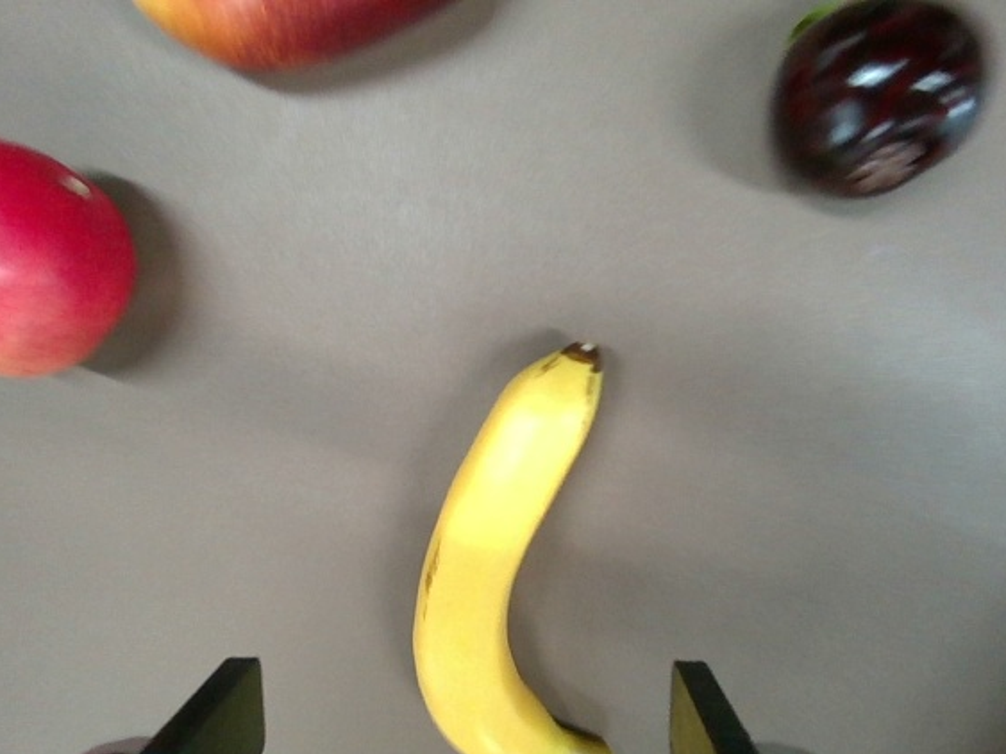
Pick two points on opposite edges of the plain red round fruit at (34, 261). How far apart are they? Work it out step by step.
Physical size ≈ 7.5 cm
Endpoints: (34, 150), (34, 376)
Size in pixels = 376 - 150 = 226 px
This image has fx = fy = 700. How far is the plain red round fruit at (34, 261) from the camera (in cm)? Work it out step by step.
Depth = focal length * physical size / size in pixels = 700 * 7.5 / 226 = 23.2 cm
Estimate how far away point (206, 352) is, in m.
0.287
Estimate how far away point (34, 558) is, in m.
0.317
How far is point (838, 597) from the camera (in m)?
0.292
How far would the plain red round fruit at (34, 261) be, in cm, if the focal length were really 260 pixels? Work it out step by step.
Depth = focal length * physical size / size in pixels = 260 * 7.5 / 226 = 8.6 cm
